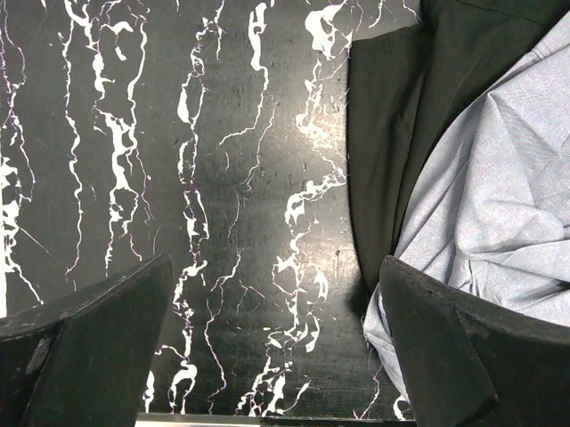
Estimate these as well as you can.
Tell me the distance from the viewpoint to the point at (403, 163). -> ~29.0 cm
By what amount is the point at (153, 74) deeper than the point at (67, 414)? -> ~20.5 cm
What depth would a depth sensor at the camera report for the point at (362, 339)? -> ~32.7 cm
